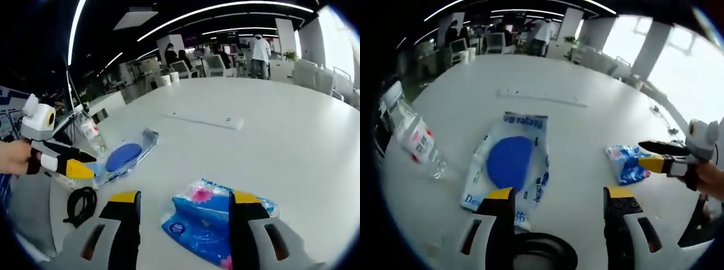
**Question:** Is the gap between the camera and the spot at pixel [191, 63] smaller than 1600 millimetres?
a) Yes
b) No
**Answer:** b

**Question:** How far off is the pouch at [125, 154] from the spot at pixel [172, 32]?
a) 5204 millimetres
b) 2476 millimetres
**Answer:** a

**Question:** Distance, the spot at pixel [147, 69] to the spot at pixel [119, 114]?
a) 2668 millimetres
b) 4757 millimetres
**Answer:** b

